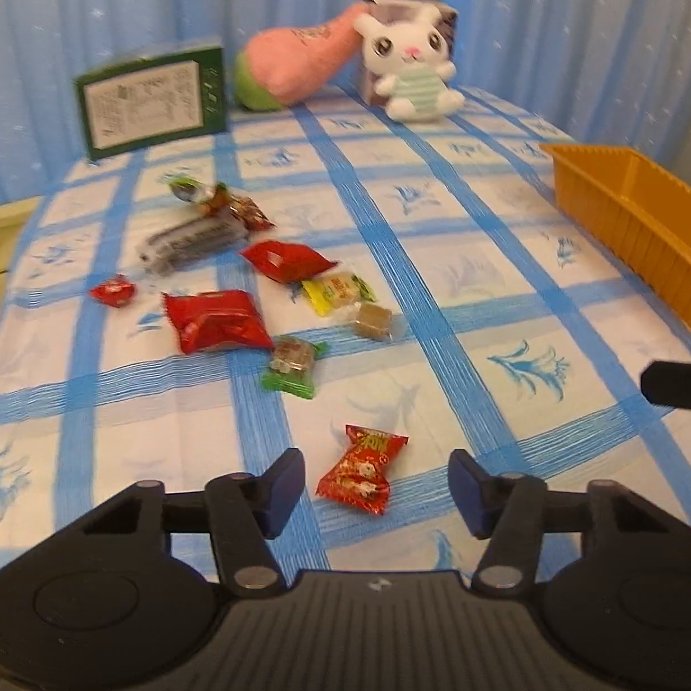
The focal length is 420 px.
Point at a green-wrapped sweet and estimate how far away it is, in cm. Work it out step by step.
Location: (292, 363)
Opposite edges: (286, 393), (299, 338)
Size in pixels = √((299 − 286)² + (393 − 338)²) = 57 px
Physical size ≈ 3.2 cm
Depth = focal length × physical size / size in pixels = 420 × 3.2 / 57 = 23.6 cm
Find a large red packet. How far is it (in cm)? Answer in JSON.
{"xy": [216, 321], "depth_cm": 22.9}
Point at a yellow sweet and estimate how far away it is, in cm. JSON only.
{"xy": [337, 290], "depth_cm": 27.8}
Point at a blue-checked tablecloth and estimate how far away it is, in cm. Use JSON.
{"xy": [446, 264], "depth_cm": 32.6}
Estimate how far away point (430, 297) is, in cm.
29.9
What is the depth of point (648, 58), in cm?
68.5
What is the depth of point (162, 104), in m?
0.413
